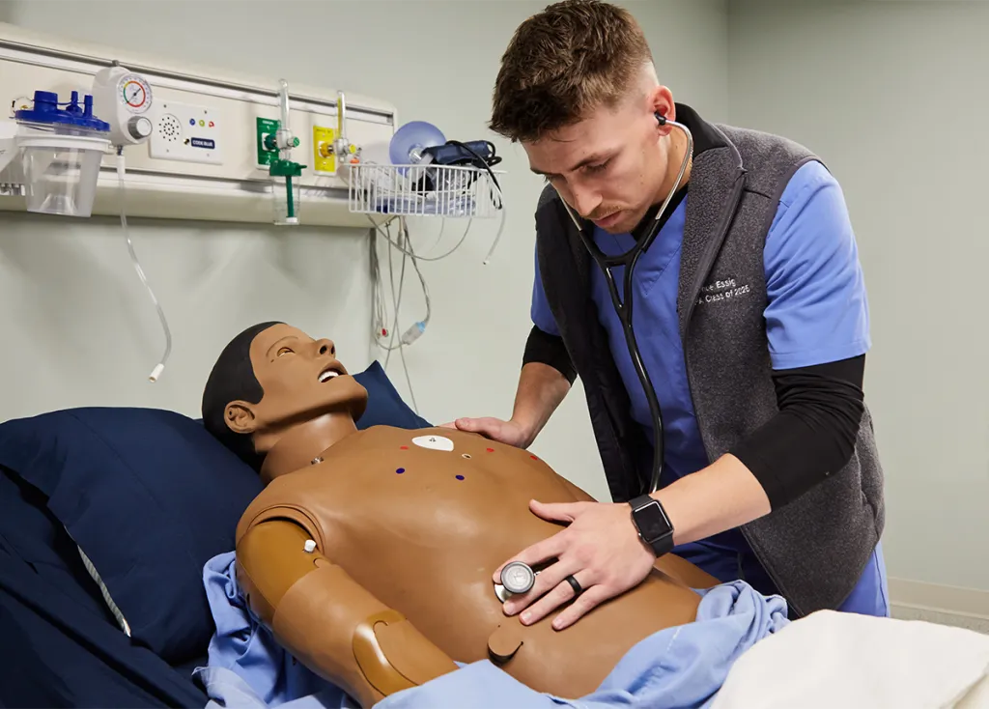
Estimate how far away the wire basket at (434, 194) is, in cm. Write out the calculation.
Edges: (348, 188), (501, 193)
Real size ≈ 33.4 cm
Size in the image = √((501 - 348)² + (193 - 188)²) = 153 px
Focal length ≈ 870 px
Distance from the camera = focal length × real size / size in the image = 870 × 33.4 / 153 = 189.9 cm
